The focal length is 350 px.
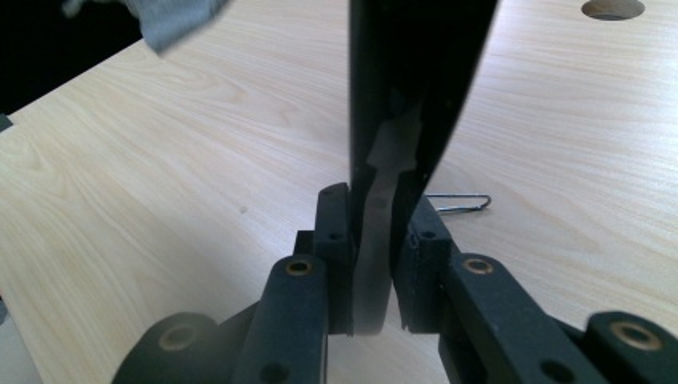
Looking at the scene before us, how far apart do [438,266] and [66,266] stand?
0.29 m

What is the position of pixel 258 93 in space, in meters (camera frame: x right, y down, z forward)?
(-0.082, -0.100, 0.354)

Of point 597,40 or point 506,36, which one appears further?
point 506,36

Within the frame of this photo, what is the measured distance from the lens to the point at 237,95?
36.1 cm

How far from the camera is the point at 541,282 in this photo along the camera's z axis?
182 millimetres

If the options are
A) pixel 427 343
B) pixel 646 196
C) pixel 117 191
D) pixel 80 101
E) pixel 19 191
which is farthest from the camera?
pixel 80 101

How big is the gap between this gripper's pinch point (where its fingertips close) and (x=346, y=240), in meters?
0.04

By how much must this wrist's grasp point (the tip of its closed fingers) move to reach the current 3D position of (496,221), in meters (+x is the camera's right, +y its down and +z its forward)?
(0.087, 0.012, 0.097)

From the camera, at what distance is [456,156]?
0.818 ft

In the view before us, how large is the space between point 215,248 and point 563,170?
0.776ft

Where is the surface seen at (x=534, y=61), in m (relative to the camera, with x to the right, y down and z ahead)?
(0.171, -0.113, 0.300)

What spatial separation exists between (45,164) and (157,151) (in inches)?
5.08

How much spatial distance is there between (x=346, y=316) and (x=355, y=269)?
11 mm

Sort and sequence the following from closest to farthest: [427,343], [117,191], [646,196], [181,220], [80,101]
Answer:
1. [427,343]
2. [646,196]
3. [181,220]
4. [117,191]
5. [80,101]

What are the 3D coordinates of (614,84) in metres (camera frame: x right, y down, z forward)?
(0.212, -0.082, 0.264)

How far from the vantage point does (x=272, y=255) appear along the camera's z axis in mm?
225

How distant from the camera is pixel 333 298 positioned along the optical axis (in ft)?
0.26

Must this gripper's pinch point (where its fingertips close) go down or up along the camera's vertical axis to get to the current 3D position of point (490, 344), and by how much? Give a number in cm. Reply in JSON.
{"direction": "down", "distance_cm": 1.7}

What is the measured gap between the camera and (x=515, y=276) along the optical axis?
187 mm

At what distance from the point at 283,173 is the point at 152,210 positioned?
0.11 meters

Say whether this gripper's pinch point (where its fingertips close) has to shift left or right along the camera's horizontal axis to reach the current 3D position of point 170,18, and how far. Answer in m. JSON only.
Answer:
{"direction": "left", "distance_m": 0.064}

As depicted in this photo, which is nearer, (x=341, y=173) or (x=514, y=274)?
(x=514, y=274)

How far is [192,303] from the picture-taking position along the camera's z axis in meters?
0.21

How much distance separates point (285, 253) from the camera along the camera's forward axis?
22.4 cm

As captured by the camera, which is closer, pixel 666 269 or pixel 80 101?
pixel 666 269

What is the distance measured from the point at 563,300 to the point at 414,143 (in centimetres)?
16.7

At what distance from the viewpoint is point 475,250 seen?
200 millimetres
